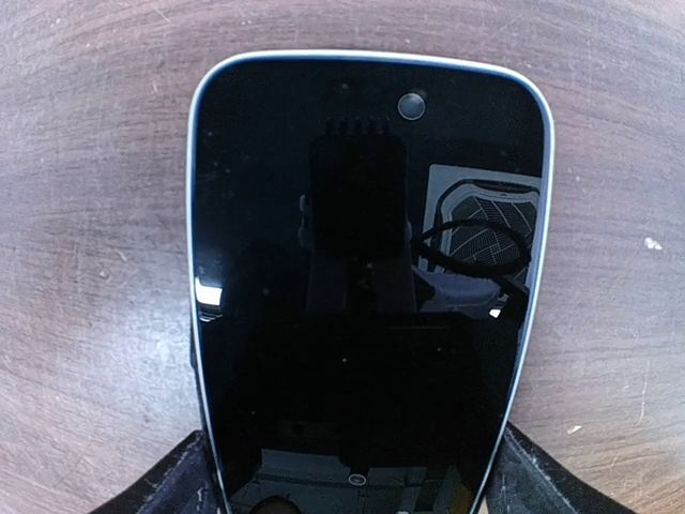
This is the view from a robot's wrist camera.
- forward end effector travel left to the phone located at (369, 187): 0.013 m.
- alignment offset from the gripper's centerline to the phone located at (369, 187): Right: 0.003 m, up: 0.069 m.
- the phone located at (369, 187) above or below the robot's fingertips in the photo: Above.
